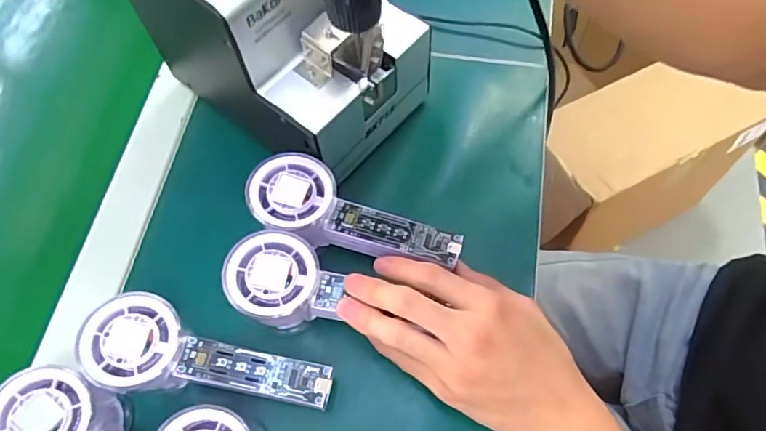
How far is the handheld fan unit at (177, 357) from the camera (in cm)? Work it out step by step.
Endpoints: (75, 344), (332, 369)
True span ≈ 15.5 cm
Apparent span = √((332 − 75)² + (369 − 344)²) = 258 px
Focal length ≈ 530 px
Depth = focal length × true span ÷ apparent span = 530 × 15.5 ÷ 258 = 31.8 cm
